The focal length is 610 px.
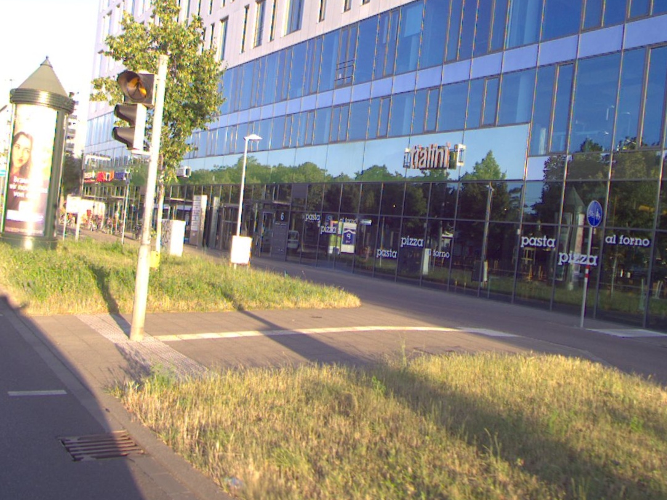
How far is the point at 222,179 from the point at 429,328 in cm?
2729

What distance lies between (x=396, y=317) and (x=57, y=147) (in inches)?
420

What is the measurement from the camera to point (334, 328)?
9.76 m

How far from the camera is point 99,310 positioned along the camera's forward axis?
367 inches

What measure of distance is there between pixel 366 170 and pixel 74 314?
58.1ft

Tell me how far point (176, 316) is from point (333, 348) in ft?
9.63

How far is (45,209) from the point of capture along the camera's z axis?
54.0 ft

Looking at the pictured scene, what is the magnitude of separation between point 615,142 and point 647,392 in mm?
11083

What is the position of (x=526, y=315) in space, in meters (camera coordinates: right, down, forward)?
(5.20, 1.70, 16.73)

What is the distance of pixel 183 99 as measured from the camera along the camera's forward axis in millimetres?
14273

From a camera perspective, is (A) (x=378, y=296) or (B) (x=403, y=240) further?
(B) (x=403, y=240)

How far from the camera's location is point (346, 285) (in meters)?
21.2

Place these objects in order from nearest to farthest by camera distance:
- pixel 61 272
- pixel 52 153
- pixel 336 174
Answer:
1. pixel 61 272
2. pixel 52 153
3. pixel 336 174

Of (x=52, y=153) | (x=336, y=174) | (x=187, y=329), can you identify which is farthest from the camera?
(x=336, y=174)

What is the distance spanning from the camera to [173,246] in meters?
23.6

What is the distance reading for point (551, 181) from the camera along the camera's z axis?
18440 millimetres

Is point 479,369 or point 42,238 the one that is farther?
point 42,238

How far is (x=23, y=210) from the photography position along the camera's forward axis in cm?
1617

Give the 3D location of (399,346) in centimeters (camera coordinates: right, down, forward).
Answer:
(93, 131, 869)

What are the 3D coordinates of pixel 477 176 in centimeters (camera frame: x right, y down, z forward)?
(482, -237, 2059)

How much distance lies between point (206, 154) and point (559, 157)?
2533cm

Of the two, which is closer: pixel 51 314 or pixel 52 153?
pixel 51 314

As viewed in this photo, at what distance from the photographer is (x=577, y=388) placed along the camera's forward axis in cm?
724
